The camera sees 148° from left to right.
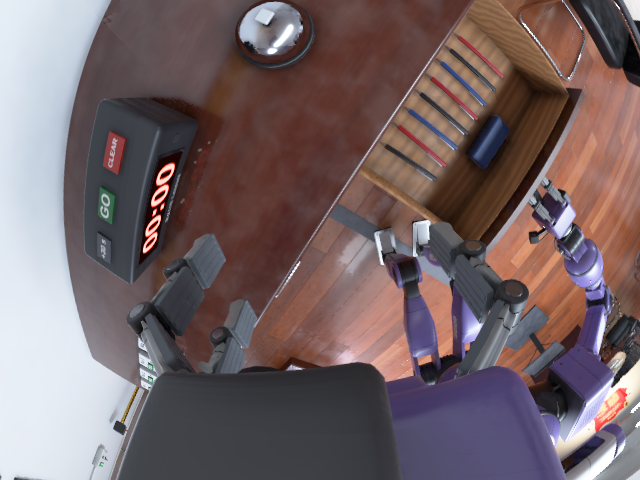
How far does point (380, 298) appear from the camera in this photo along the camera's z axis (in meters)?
1.456

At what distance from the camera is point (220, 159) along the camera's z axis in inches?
10.94

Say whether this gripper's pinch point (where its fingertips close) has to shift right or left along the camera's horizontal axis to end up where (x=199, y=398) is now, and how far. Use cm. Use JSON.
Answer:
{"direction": "left", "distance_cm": 2.0}

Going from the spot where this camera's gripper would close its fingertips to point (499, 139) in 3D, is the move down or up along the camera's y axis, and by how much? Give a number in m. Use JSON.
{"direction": "up", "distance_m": 0.212}

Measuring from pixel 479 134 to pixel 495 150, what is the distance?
45 mm

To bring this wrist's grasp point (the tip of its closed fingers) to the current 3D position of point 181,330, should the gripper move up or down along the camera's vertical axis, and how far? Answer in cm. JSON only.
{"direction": "down", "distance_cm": 2.8}

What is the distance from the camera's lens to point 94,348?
527 mm

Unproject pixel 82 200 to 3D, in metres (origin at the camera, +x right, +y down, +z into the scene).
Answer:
(-0.422, -0.070, 0.294)

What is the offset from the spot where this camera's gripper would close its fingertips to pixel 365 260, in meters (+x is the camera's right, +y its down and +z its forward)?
(0.240, 0.098, 1.169)

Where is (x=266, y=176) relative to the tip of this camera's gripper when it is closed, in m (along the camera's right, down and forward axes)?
(-0.071, -0.090, 0.136)

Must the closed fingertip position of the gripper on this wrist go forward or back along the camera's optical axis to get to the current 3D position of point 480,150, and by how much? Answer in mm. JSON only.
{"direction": "forward", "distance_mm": 234}

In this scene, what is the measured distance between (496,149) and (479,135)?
0.147ft

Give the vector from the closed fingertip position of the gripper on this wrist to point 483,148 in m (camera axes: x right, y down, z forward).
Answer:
(0.310, -0.190, 0.232)

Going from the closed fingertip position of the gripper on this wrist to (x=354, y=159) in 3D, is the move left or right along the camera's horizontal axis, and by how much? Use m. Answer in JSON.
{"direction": "right", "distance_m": 0.035}

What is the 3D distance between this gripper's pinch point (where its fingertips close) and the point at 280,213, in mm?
175

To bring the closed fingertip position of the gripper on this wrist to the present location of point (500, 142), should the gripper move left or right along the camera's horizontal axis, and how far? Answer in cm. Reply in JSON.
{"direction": "right", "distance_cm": 35.3}

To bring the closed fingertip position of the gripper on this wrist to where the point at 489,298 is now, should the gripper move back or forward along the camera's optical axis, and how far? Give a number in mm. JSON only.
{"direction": "back", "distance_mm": 69}

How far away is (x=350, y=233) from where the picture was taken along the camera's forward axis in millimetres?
1246

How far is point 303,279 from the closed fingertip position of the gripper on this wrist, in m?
1.252

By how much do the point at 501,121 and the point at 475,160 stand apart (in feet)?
0.339
